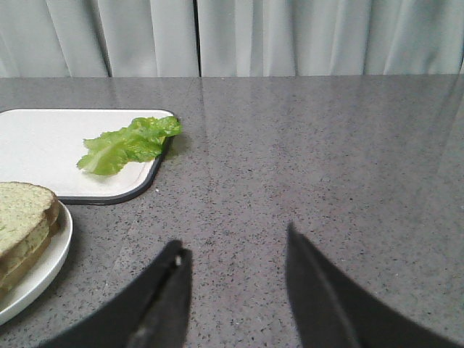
**Question:** From the fingertips, how far forward (along the gripper axis) is the lettuce? A rough figure will do.
**Answer:** 361 mm

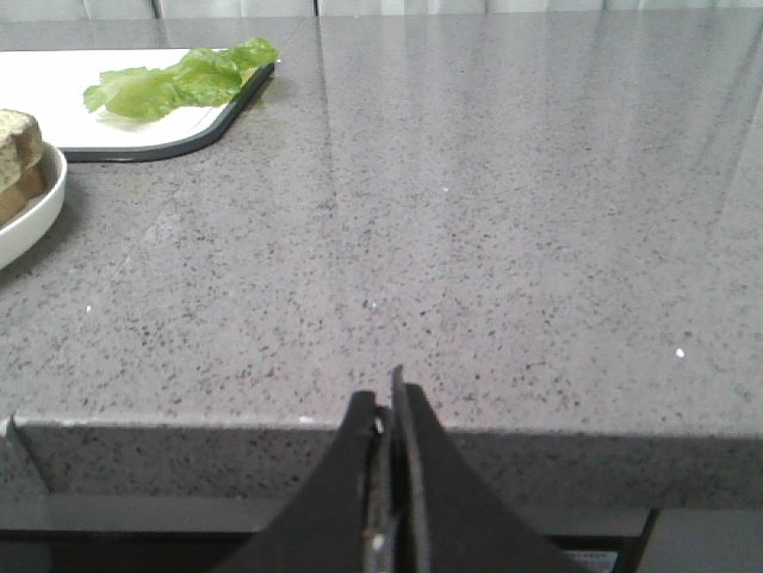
**Question:** From the fingertips, how far forward (along the gripper axis) is the lettuce? A rough figure will do.
**Answer:** 353 mm

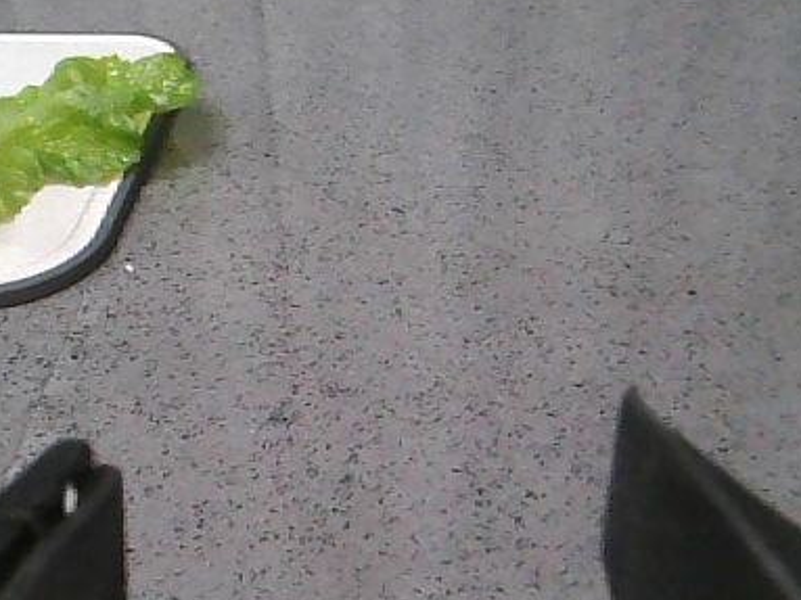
**Question:** From the fingertips, how far forward (along the gripper axis) is the lettuce? A rough figure will do.
**Answer:** 363 mm

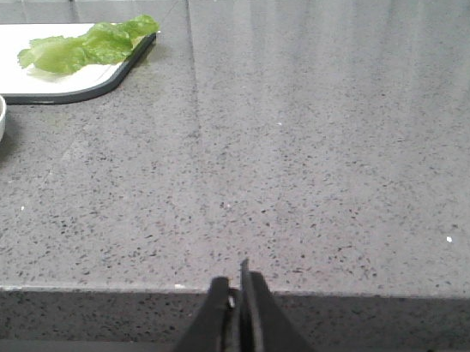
**Question:** From the fingertips, how far forward (along the gripper axis) is the lettuce at pixel (108, 43)? A rough figure will do.
**Answer:** 353 mm

